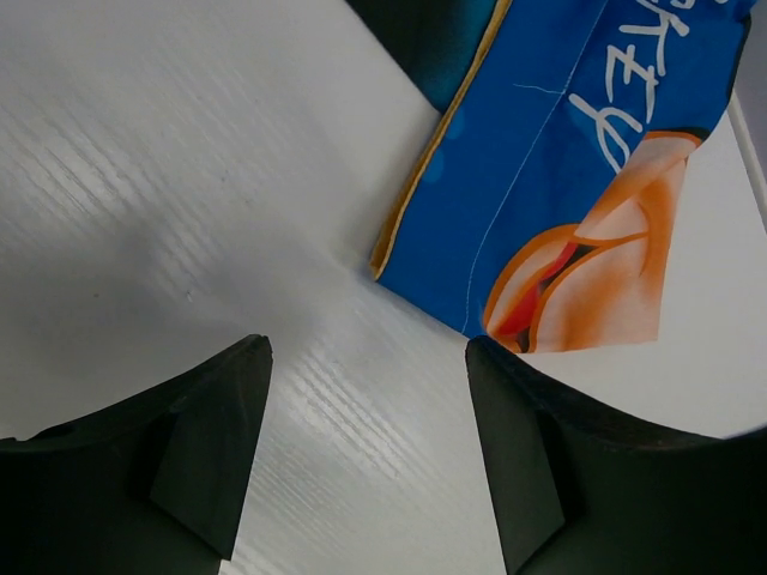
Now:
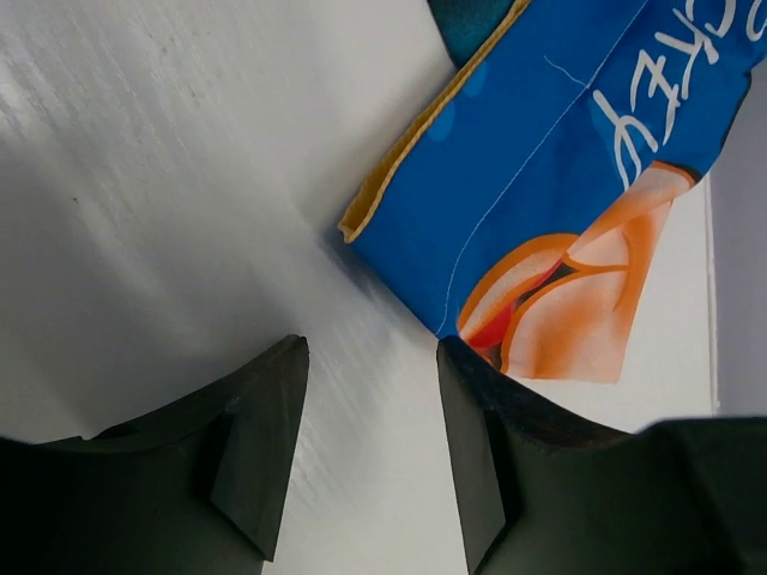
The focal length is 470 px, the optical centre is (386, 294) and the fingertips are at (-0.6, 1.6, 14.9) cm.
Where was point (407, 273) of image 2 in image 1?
[429, 291]
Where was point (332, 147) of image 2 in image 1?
[352, 207]
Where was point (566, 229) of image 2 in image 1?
[566, 220]
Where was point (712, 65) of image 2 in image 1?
[684, 37]
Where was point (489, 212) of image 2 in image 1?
[494, 222]
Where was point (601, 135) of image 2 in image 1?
[583, 132]
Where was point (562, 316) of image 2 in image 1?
[588, 291]
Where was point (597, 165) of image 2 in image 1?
[584, 159]
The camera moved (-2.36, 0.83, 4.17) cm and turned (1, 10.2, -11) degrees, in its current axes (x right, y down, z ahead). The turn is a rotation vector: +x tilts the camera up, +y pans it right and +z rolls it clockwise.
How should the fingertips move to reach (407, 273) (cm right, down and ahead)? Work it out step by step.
In image 1: (429, 291)
Lens distortion: small
Without the rotation = (429, 291) rotated by (-1, -10.2, 11) degrees = (345, 299)
Shift in x = 345 - 407 = -62 px
Pixels from centre = 345 - 386 = -41 px
Depth = (focal length * move right - pixels from centre * move ahead) / shift = (470 * (-2.36) - (-41) * 4.17) / (-62) = (-1109.2 - (-170.97)) / (-62) = -938.23 / (-62) = 15.1 cm
Right of the camera = (x - centre x) * depth / focal length = (407 - 386) * 15.1 / 470 = 0.7 cm
Down from the camera = (y - centre y) * depth / focal length = (273 - 294) * 15.1 / 470 = -0.7 cm
From the fingertips = (right, down, depth) - fingertips = (0.7, -0.7, 15.1) - (-0.6, 1.6, 14.9) = (1.3, -2.3, 0.2) cm
Is that point where the fingertips would close? no
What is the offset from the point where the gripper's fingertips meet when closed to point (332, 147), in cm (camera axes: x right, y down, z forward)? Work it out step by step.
In image 1: (352, 207)
Lens distortion: small
Without the rotation = (352, 207) rotated by (-1, -10.2, 11) degrees = (284, 200)
Shift in y = 200 - 147 = 53 px
Pixels from centre = 200 - 294 = -94 px
Depth = (focal length * move down - pixels from centre * move ahead) / shift = (470 * 0.83 - (-94) * 4.17) / 53 = (390.1 - (-391.98)) / 53 = 782.08 / 53 = 14.8 cm
Right of the camera = (x - centre x) * depth / focal length = (332 - 386) * 14.8 / 470 = -1.7 cm
Down from the camera = (y - centre y) * depth / focal length = (147 - 294) * 14.8 / 470 = -4.6 cm
From the fingertips = (right, down, depth) - fingertips = (-1.7, -4.6, 14.8) - (-0.6, 1.6, 14.9) = (-1.1, -6.2, -0.1) cm
Is that point where the fingertips would close? no
